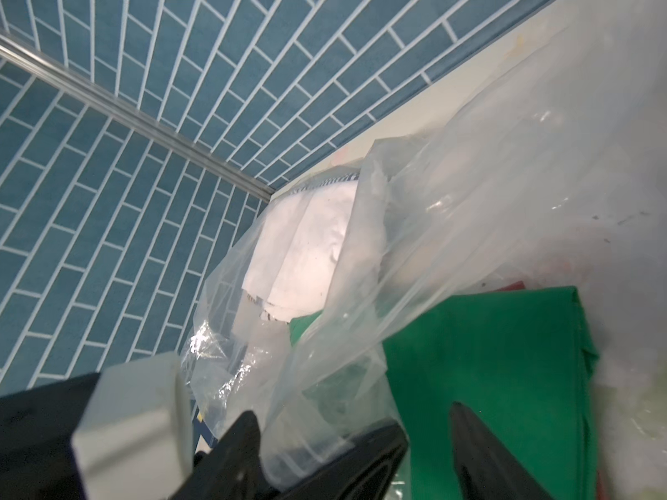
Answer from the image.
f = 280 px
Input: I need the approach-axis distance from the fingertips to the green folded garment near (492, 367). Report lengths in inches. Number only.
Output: 3.2
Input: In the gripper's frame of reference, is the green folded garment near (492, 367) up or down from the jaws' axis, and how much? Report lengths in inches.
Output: 2.5 down
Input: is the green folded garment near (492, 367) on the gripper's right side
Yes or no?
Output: Yes.
